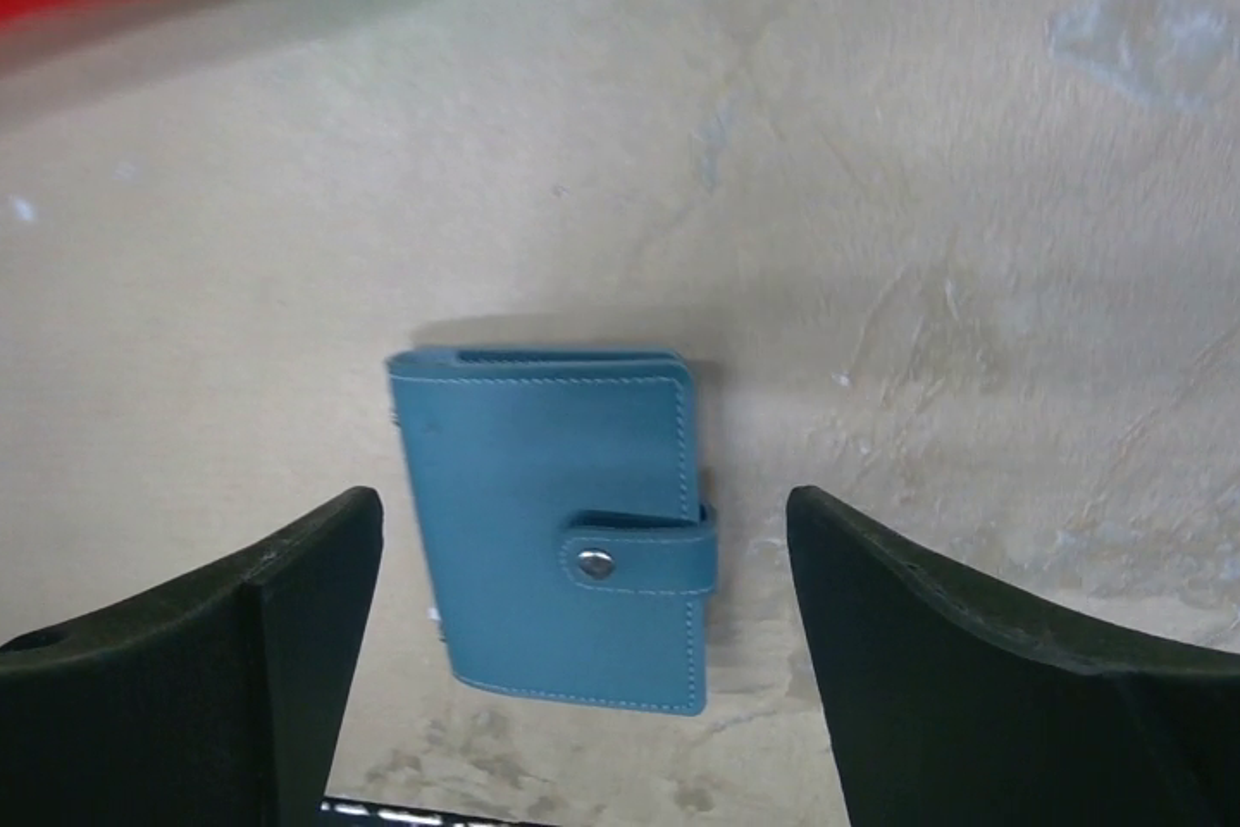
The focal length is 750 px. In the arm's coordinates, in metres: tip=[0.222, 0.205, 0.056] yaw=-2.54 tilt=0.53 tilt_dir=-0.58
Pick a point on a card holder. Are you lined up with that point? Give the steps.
Card holder: at (548, 438)
Going straight down, the gripper lands at: (614, 435)
Gap right in the picture ≈ -0.016 m
Gap up in the picture ≈ -0.002 m
Picture right, in the arm's axes = (cos(yaw), sin(yaw)) = (cos(-2.54), sin(-2.54)) = (-0.824, -0.566)
Picture up, in the arm's axes = (-sin(yaw), cos(yaw)) = (0.566, -0.824)
Move = gap right × picture right + gap up × picture up = -0.016 × (-0.824, -0.566) + (-0.002) × (0.566, -0.824) = (0.012, 0.011) m
New position = tip + move = (0.222, 0.205) + (0.012, 0.011) = (0.234, 0.216) m
Length of the move = √(0.012² + 0.011²) = 0.016 m
Lined up (within 0.02 m)? 0.016 < 0.02, so yes
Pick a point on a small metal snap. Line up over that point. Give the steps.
Small metal snap: at (595, 560)
Going straight down, the gripper lands at: (614, 435)
Gap right in the picture ≈ -0.004 m
Gap up in the picture ≈ -0.034 m
Picture right, in the arm's axes = (cos(yaw), sin(yaw)) = (cos(-2.54), sin(-2.54)) = (-0.824, -0.566)
Picture up, in the arm's axes = (-sin(yaw), cos(yaw)) = (0.566, -0.824)
Move = gap right × picture right + gap up × picture up = -0.004 × (-0.824, -0.566) + (-0.034) × (0.566, -0.824) = (-0.016, 0.030) m
New position = tip + move = (0.222, 0.205) + (-0.016, 0.030) = (0.206, 0.235) m
Length of the move = √((-0.016)² + 0.030²) = 0.034 m
Lined up before the move (within 0.02 m)? 0.034 ≥ 0.02, so no
